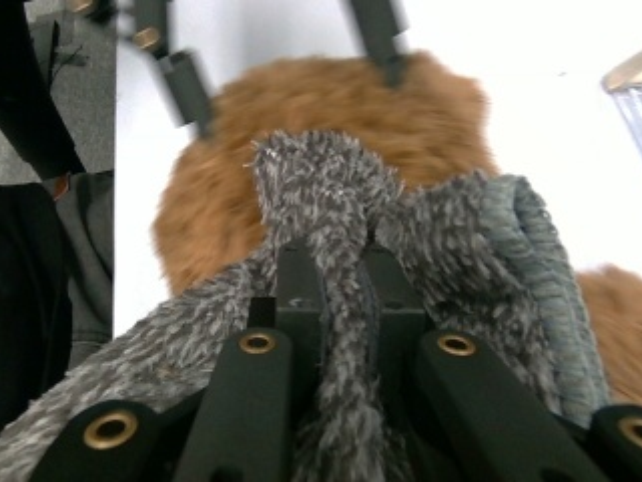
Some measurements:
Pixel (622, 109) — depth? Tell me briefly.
26.6 cm or so.
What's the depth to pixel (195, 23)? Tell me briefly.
That's 30.5 cm.
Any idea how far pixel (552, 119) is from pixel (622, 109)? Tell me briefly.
approx 4.0 cm
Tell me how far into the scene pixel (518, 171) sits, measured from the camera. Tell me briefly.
25.4 cm or so.
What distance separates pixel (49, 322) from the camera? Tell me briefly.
Roughly 30.4 cm.
